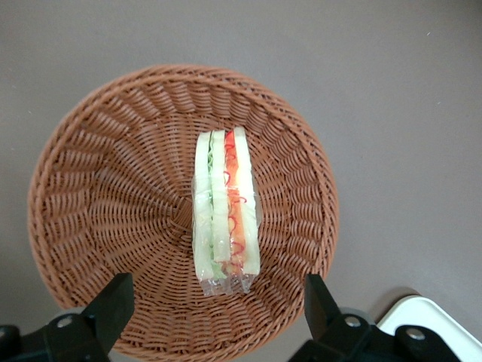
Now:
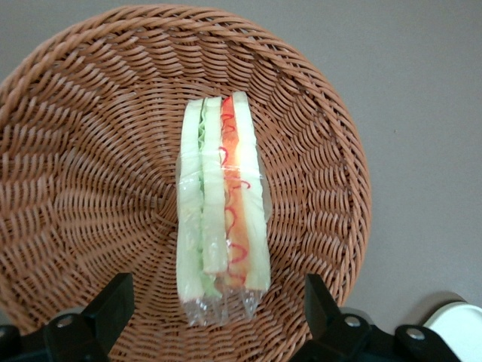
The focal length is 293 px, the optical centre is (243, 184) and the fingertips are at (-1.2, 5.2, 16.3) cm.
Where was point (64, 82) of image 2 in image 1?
[105, 118]
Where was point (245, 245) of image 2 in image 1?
[243, 243]
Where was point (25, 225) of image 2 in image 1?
[68, 227]
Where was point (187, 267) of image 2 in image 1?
[202, 257]
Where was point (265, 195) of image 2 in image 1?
[257, 208]
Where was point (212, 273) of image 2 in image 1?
[220, 261]
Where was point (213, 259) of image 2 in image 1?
[221, 251]
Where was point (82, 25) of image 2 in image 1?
[123, 78]
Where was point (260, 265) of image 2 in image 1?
[253, 257]
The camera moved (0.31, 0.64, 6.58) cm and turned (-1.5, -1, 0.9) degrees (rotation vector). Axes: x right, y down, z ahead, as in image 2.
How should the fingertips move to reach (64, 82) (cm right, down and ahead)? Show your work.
In image 1: (105, 118)
Lens distortion: small
Corrected for the turn = (105, 118) rotated by (1.5, 1, -0.9) degrees = (109, 113)
Shift in x = 109 - 64 = 45 px
Pixels from centre = 109 - 243 = -134 px
Depth = (focal length * move right - pixels from centre * move ahead) / shift = (293 * 0.31 - (-134) * 6.58) / 45 = (90.83 - (-881.72)) / 45 = 972.55 / 45 = 21.6 cm
Right of the camera = (x - centre x) * depth / focal length = (64 - 243) * 21.6 / 293 = -13.2 cm
Down from the camera = (y - centre y) * depth / focal length = (82 - 184) * 21.6 / 293 = -7.5 cm
Offset = (right, down, depth) - fingertips = (-13.2, -7.5, 21.6) - (-1.2, 5.2, 16.3) = (-12.0, -12.7, 5.3) cm
If I closed now, would that point be between the fingertips? no
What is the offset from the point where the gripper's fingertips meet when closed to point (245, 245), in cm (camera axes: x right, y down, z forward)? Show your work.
In image 1: (243, 243)
Lens distortion: small
Corrected for the turn = (243, 243) rotated by (1.5, 1, -0.9) degrees = (249, 235)
Shift in y = 235 - 245 = -10 px
Pixels from centre = 235 - 184 = 51 px
Depth = (focal length * move down - pixels from centre * move ahead) / shift = (293 * 0.64 - 51 * 6.58) / (-10) = (187.52 - 335.58) / (-10) = -148.06 / (-10) = 14.8 cm
Right of the camera = (x - centre x) * depth / focal length = (245 - 243) * 14.8 / 293 = 0.1 cm
Down from the camera = (y - centre y) * depth / focal length = (245 - 184) * 14.8 / 293 = 3.1 cm
Offset = (right, down, depth) - fingertips = (0.1, 3.1, 14.8) - (-1.2, 5.2, 16.3) = (1.3, -2.1, -1.5) cm
If I closed now, would that point be between the fingertips? no
